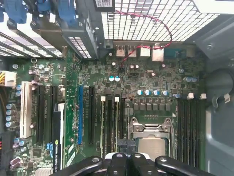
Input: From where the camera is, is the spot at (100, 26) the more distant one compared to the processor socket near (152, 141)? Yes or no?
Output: No
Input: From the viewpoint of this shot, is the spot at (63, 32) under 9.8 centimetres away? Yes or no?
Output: No
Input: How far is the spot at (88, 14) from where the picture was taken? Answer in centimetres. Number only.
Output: 12.9
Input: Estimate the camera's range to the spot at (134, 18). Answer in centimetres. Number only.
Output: 14.2
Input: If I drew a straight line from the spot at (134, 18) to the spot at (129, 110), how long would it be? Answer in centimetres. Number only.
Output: 13.9
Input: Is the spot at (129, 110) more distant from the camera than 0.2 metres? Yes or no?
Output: Yes
